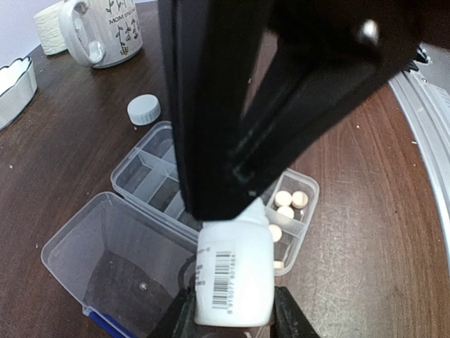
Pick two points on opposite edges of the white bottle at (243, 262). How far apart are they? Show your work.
Real size ≈ 2.9 cm
Edges: (197, 262), (273, 262)
Size in the image = 273 - 197 = 76 px
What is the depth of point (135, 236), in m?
0.142
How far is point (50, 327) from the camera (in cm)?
10.2
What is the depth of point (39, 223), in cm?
14.3
